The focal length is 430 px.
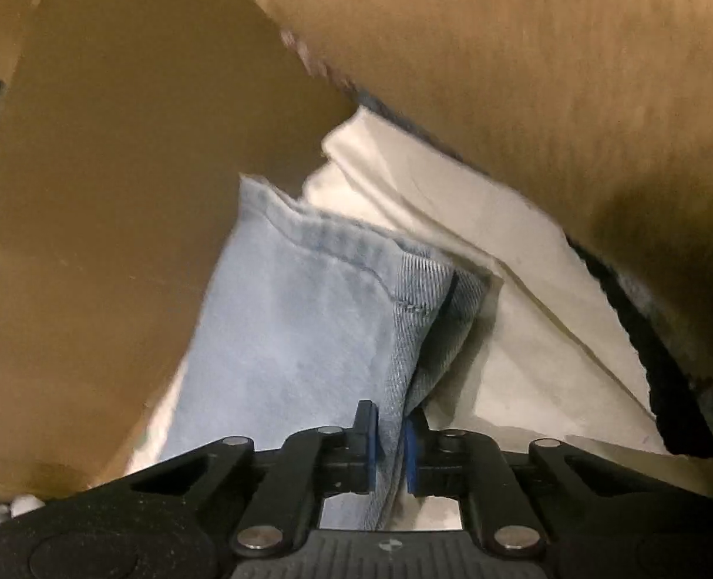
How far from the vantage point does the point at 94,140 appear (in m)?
0.201

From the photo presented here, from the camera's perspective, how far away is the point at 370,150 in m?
0.184

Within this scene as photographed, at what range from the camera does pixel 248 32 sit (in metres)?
0.180

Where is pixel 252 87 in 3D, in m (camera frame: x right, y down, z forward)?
(-0.057, -0.108, 0.207)

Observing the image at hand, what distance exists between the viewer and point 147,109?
0.198 metres

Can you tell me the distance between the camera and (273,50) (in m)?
0.193

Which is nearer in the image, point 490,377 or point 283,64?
point 490,377

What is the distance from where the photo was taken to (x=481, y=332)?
0.128 m

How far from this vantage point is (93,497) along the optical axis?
0.187ft

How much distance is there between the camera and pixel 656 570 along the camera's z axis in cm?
3.7

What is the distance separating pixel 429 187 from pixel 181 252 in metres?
0.202

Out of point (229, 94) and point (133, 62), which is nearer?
point (133, 62)

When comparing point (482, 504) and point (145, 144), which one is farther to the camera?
point (145, 144)

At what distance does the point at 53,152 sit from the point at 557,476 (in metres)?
0.275

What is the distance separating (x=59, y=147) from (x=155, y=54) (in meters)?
0.081

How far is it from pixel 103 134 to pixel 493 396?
23.5 centimetres

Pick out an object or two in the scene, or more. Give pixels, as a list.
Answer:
- mustard ribbed cloth [603, 86]

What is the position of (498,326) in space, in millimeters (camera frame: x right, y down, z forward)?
(44, 12, 128)
